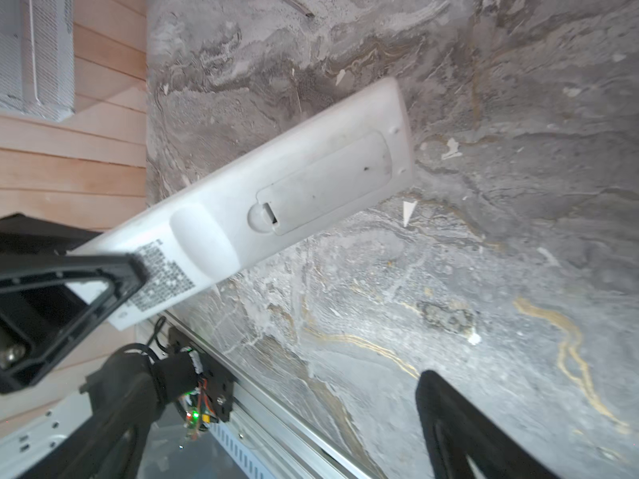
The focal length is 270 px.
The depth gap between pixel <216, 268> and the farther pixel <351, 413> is 134 millimetres.
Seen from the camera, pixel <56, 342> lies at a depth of 113 millimetres.
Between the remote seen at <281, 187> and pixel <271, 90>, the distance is 233 millimetres.
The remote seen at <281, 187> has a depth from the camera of 117 millimetres.
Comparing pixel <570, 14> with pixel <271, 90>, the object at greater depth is pixel <271, 90>.
